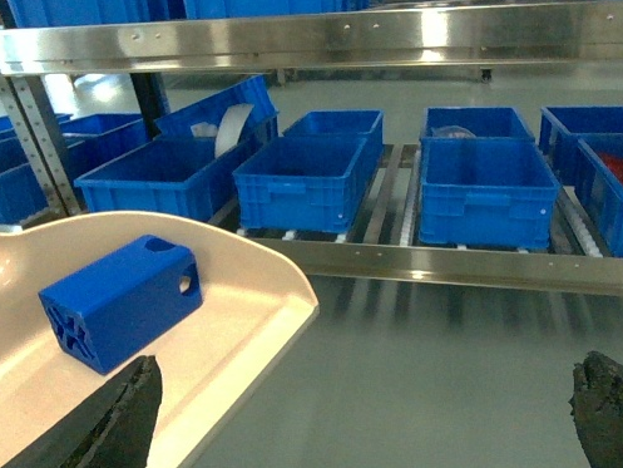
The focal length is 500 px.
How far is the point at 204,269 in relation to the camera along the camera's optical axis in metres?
0.351

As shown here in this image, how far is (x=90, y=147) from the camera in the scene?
186.6cm

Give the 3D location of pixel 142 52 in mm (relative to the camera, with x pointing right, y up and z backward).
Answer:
(-367, 394, -1105)

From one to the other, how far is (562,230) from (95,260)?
4.182ft

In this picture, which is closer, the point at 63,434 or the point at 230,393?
the point at 63,434

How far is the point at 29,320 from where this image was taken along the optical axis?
1.031 feet

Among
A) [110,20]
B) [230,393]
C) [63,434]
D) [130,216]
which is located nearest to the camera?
[63,434]

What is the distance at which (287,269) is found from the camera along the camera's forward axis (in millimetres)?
336

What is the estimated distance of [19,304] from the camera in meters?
0.311

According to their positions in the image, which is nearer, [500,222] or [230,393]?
[230,393]

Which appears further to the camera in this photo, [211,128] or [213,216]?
[211,128]

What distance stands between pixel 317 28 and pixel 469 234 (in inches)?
24.28

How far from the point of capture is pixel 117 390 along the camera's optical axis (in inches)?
3.35

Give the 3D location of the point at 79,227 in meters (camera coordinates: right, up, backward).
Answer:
(-0.155, 0.004, -0.335)

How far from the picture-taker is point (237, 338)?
31.5cm

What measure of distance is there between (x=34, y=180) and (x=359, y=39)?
46.55 inches

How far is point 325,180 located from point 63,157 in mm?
807

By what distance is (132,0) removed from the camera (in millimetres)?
1087

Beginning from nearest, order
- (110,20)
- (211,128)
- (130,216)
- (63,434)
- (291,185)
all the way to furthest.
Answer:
(63,434) < (130,216) < (110,20) < (291,185) < (211,128)

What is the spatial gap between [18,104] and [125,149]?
2.050ft

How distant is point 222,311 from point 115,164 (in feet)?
4.404

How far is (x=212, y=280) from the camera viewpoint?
35.2 cm

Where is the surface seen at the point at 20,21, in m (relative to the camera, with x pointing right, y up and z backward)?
(-0.665, 0.484, -1.166)
